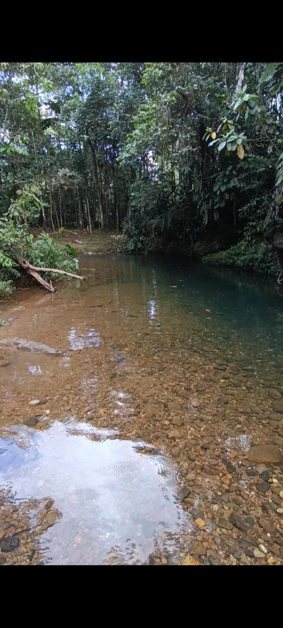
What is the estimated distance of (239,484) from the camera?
7.29ft

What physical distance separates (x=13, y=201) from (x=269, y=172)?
24.1 feet

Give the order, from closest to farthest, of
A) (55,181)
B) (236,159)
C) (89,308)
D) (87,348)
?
(87,348)
(89,308)
(236,159)
(55,181)

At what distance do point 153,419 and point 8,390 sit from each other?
1672 millimetres

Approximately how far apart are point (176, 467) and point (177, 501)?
32 centimetres

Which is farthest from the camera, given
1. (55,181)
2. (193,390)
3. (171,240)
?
(55,181)

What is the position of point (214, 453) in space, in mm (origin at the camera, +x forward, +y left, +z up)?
(2508, -592, -1139)

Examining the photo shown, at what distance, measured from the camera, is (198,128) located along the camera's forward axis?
1041 cm

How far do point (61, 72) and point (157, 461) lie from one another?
70.6 feet

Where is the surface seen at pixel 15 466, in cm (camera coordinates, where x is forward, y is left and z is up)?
(237, 97, -117)

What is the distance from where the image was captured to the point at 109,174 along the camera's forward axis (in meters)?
20.8

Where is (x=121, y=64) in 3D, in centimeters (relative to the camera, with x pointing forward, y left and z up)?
(1536, 99, 1245)

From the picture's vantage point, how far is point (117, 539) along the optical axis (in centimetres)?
180

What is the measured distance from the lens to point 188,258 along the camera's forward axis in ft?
48.1

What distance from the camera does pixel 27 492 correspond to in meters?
2.13

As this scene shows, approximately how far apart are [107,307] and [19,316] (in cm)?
177

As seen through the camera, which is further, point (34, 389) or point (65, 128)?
point (65, 128)

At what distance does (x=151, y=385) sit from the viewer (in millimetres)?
3562

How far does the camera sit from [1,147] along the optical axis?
6.41 metres

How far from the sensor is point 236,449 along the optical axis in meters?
2.56

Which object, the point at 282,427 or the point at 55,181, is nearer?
the point at 282,427

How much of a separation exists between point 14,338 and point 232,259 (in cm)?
933

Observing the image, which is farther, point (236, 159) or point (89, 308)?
point (236, 159)
